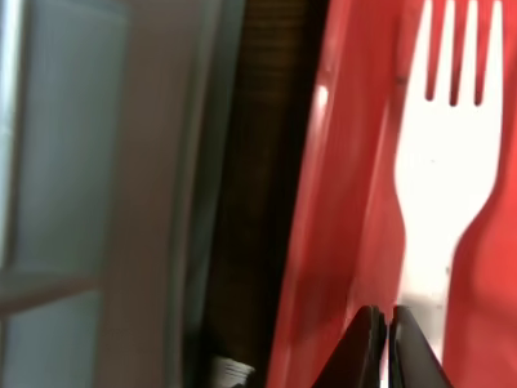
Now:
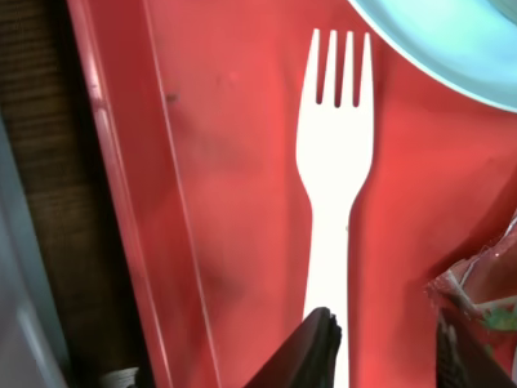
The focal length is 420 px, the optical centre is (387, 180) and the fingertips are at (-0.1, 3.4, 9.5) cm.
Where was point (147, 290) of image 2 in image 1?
[292, 295]
